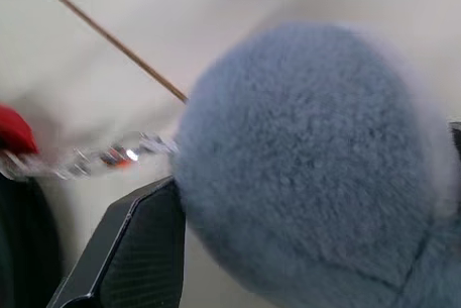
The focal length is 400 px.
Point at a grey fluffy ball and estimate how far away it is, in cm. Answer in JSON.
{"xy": [309, 169], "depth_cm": 7.8}
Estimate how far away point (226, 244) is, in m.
0.08
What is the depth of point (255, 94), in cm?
8.4
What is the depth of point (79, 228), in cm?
12.8
